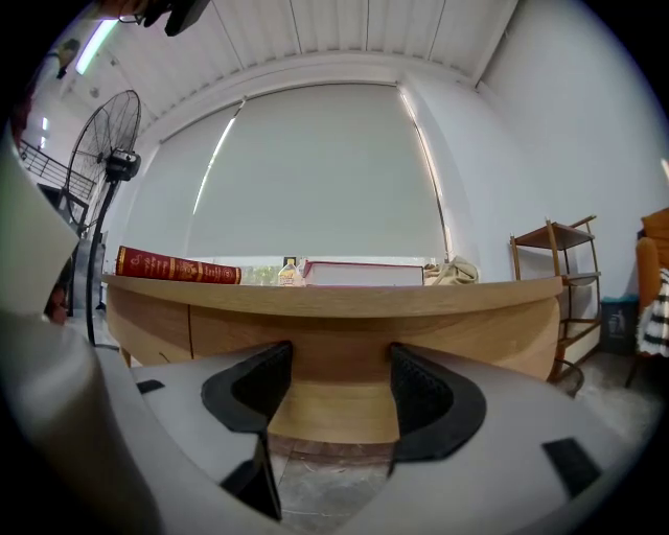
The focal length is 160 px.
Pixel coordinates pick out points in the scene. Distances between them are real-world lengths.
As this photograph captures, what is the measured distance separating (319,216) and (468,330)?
86.9 cm

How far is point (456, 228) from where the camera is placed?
74.1 centimetres

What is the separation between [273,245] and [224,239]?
14.37 inches

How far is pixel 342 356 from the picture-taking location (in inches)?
3.77

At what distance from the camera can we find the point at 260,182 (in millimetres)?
930

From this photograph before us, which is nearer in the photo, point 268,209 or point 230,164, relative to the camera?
point 268,209

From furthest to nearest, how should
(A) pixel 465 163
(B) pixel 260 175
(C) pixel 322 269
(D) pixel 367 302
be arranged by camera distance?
(B) pixel 260 175, (A) pixel 465 163, (C) pixel 322 269, (D) pixel 367 302

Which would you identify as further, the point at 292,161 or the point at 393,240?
the point at 292,161

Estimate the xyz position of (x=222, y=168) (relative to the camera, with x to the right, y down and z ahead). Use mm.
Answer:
(-926, -783, 982)

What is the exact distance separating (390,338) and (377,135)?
1.37 metres

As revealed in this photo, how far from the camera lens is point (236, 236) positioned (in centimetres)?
87.8

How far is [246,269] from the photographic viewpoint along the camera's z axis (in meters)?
0.87

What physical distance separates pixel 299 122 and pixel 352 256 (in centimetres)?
121.2

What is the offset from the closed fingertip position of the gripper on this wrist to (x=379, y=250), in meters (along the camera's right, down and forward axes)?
(0.236, -0.138, 0.722)

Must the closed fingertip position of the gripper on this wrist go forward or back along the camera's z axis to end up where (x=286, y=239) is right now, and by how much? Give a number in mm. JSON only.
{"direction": "forward", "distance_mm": 752}

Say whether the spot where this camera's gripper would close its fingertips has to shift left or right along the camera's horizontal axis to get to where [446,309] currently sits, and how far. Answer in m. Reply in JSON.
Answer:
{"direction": "right", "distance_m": 0.071}

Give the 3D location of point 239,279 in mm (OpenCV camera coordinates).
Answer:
(-245, 34, 360)

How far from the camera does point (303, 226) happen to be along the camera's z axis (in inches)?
34.12

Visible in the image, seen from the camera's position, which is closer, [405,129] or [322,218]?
[322,218]

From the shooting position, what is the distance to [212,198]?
93.9cm

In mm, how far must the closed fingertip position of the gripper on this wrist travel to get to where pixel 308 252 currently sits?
761

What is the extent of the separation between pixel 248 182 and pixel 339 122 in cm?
84.3

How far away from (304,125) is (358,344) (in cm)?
151.0

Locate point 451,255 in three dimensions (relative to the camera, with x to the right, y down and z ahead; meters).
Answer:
(0.655, -0.061, 0.795)

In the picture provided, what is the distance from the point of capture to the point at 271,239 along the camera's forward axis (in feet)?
2.83

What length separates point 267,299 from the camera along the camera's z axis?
8.3cm

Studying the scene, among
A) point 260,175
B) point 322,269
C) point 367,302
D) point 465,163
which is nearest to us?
point 367,302
